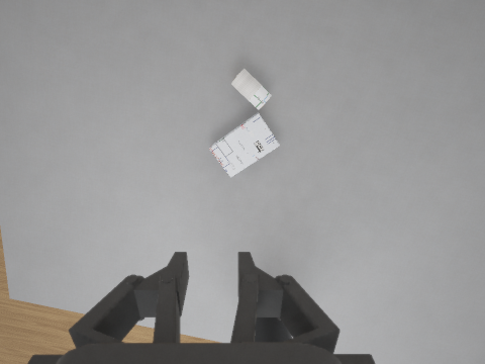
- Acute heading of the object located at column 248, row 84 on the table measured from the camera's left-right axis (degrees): 43 degrees
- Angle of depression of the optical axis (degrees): 70 degrees
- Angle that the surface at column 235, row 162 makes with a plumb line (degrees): 90 degrees
